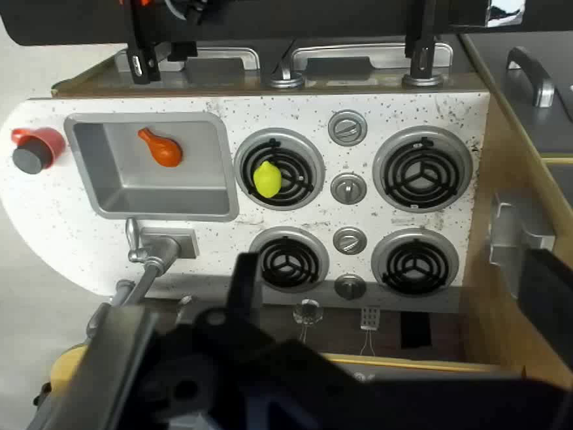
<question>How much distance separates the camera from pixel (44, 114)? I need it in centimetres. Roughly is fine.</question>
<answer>73 cm</answer>
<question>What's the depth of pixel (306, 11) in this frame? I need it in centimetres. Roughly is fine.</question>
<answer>43 cm</answer>
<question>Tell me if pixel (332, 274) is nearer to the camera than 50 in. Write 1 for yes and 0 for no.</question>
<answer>1</answer>
